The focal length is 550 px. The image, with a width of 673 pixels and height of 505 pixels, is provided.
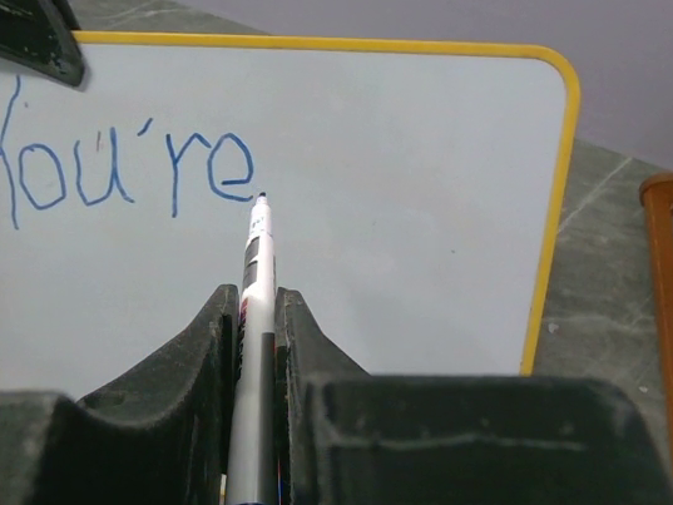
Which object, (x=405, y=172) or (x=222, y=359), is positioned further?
(x=405, y=172)

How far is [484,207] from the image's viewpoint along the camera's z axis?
28.9 cm

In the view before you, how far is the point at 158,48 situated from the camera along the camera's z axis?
272 millimetres

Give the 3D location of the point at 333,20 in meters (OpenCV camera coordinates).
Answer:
(-0.004, -0.290, 0.673)

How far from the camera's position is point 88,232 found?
11.94 inches

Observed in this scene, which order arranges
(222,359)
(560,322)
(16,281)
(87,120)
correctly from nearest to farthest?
(222,359)
(87,120)
(16,281)
(560,322)

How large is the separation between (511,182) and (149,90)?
19.5cm

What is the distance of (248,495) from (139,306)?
24.4 cm

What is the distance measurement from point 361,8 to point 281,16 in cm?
12.4

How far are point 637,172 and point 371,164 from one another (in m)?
0.429

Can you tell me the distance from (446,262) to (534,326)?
2.37 inches

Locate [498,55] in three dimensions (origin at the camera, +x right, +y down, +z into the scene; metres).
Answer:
(0.077, -0.095, 0.266)

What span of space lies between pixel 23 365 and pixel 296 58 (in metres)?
0.253

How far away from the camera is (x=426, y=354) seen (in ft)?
1.029

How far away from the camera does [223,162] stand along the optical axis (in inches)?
11.37

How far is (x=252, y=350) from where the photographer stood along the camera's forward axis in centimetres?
12.4

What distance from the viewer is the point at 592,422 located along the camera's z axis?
0.117 feet

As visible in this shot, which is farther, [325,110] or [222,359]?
[325,110]

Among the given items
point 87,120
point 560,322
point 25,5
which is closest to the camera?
point 25,5

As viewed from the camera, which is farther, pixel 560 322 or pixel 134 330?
pixel 560 322

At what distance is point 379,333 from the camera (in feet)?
1.021

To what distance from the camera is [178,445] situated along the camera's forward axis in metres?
0.064

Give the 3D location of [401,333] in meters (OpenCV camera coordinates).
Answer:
(0.036, 0.045, 0.311)
